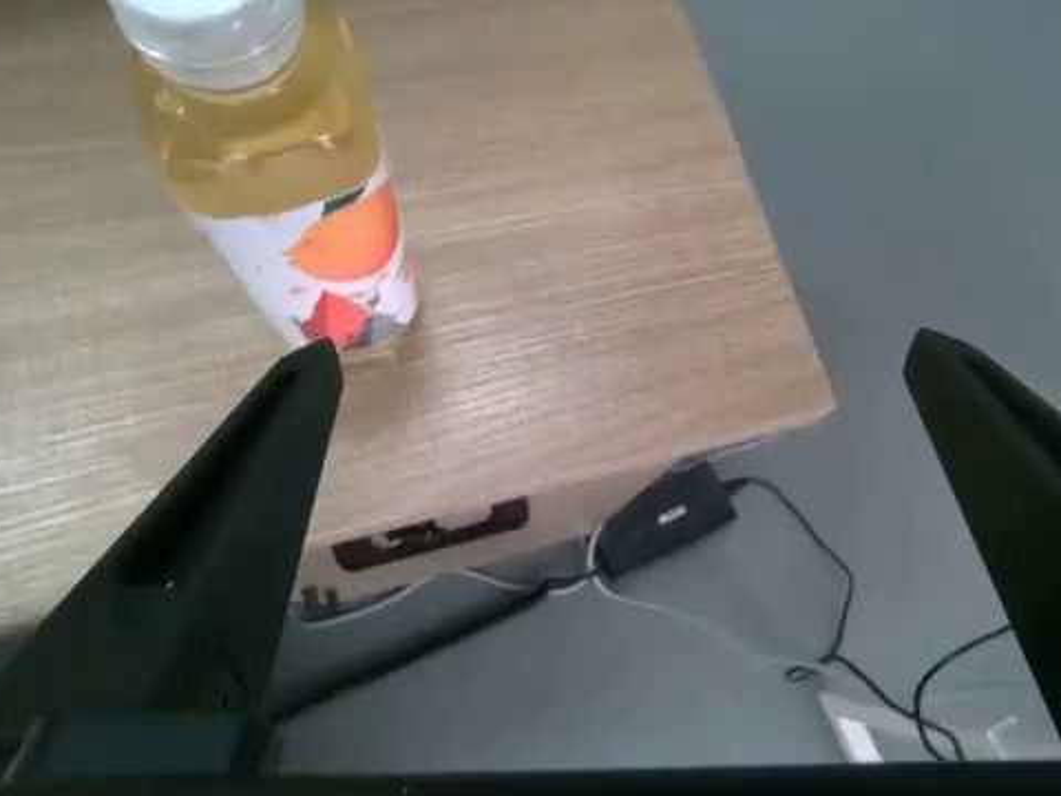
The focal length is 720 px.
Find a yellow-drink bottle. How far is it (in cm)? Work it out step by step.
Pixel: (268, 180)
Opposite edges: (171, 193), (381, 136)
Span in the image = sqrt((381 - 171)^2 + (193 - 136)^2) = 218 px
True span ≈ 5.8 cm
Depth = focal length * true span / span in the image = 720 * 5.8 / 218 = 19.2 cm
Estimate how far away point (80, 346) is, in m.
0.306
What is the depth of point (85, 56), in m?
0.347
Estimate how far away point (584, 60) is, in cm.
39.1
